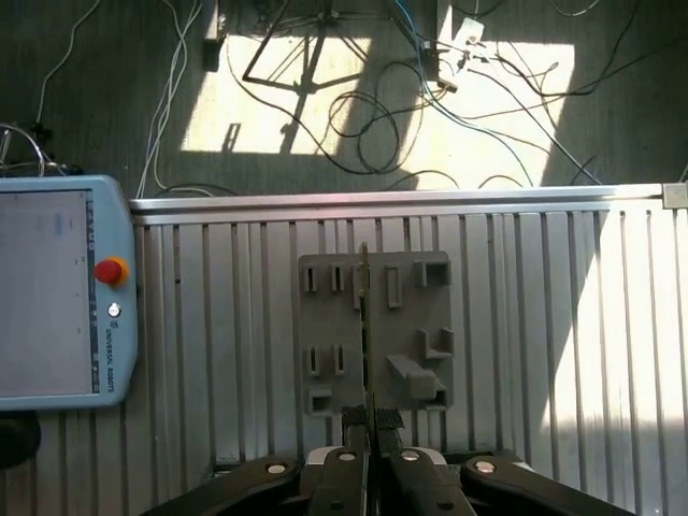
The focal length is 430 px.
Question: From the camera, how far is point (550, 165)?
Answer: Approx. 1.49 meters

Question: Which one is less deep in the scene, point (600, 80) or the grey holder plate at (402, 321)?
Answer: The grey holder plate at (402, 321)

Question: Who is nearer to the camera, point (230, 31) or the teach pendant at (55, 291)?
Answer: The teach pendant at (55, 291)

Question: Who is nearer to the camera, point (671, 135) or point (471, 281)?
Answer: Point (471, 281)

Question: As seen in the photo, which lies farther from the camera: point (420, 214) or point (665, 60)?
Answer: Point (665, 60)

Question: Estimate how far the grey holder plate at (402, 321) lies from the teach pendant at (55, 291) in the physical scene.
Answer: Approx. 0.45 meters

